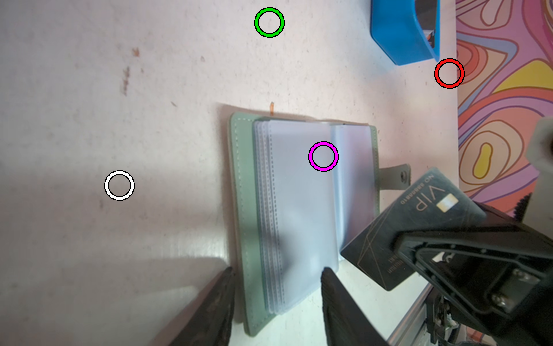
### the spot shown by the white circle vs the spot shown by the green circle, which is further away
The spot shown by the green circle.

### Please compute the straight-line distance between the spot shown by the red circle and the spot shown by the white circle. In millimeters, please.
Approx. 653 mm.

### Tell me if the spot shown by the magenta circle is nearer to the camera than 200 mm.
Yes.

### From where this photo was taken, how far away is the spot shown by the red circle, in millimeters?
Approx. 464 mm.

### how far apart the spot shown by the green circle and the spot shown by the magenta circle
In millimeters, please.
Approx. 82 mm.

